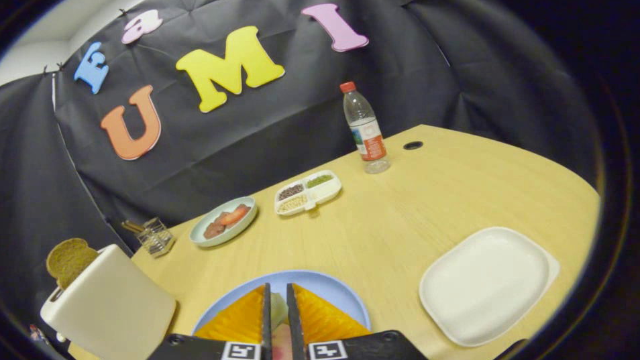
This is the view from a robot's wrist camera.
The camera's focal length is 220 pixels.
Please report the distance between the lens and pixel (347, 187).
Roughly 49.2 centimeters from the viewpoint.

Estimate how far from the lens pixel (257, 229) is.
Pixel (257, 229) sits about 45.7 centimeters away.

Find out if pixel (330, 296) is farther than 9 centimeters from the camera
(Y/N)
Y

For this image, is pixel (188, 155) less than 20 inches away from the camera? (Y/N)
N

